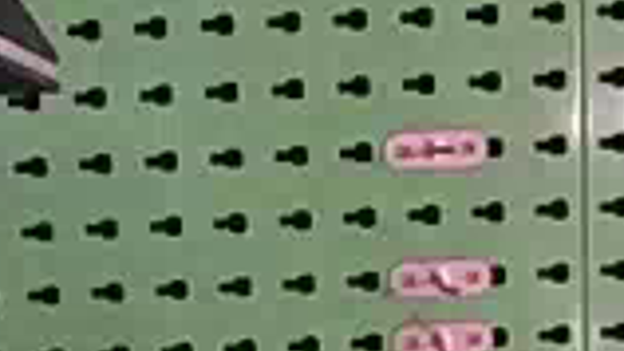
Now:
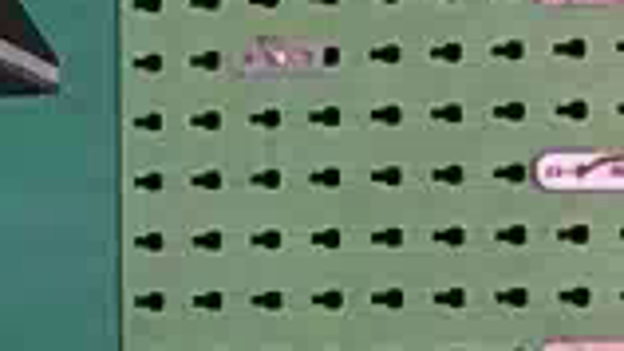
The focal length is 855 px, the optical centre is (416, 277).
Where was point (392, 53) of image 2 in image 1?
out of view
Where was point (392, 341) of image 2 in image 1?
[230, 139]
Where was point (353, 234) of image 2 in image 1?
[182, 25]
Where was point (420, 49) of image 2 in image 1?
out of view
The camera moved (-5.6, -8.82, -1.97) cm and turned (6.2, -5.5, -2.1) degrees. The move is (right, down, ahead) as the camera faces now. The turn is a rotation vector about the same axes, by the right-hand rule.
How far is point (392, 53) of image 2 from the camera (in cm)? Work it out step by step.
In image 1: out of view, so can't triangulate
Estimated depth ≈ 71.2 cm
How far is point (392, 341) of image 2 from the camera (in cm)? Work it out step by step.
In image 1: (230, 139)
Lens distortion: small
Without the rotation = (230, 139) rotated by (-6.2, 5.5, 2.1) degrees = (320, 229)
Parallax in y = 229 - 341 = -112 px
Pixels from centre = 229 - 277 = -48 px
Depth = (focal length × move down - pixels from centre × move ahead) / parallax = (855 × (-8.82) - (-48) × (-1.97)) / (-112) = (-7541.1 - 94.56) / (-112) = -7635.66 / (-112) = 68.2 cm
